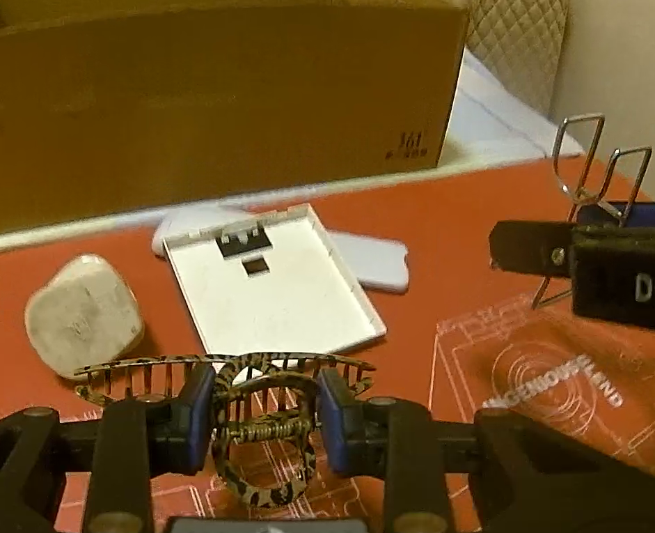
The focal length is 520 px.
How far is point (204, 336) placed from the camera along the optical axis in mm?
234

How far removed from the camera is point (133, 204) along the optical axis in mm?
302

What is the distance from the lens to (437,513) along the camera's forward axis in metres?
0.07

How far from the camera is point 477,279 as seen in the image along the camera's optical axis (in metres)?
0.30

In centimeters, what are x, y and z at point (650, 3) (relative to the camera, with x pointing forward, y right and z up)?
(72.3, 60.6, 46.5)

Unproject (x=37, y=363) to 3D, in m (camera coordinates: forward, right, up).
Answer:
(0.215, -0.135, -0.047)

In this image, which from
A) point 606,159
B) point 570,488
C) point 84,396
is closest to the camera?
point 570,488

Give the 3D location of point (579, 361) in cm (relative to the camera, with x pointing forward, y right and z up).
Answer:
(26.0, 14.0, -5.2)

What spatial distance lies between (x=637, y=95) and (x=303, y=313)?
889 millimetres

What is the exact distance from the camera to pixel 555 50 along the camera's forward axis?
2.855 feet

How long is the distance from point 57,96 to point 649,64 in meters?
0.96

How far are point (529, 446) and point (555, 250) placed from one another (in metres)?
0.09

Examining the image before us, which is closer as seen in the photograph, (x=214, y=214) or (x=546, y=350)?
(x=546, y=350)

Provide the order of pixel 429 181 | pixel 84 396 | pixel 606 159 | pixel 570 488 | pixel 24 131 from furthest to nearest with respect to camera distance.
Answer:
1. pixel 606 159
2. pixel 429 181
3. pixel 24 131
4. pixel 84 396
5. pixel 570 488

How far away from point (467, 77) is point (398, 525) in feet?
1.93

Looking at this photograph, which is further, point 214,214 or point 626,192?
point 626,192

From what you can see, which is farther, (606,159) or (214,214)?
(606,159)

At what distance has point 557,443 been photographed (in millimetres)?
83

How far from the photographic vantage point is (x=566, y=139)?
1.575ft

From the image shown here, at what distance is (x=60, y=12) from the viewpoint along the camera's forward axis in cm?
36.9

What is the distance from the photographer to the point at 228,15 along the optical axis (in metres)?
0.25

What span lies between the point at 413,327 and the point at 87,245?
7.49 inches

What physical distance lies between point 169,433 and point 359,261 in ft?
0.66
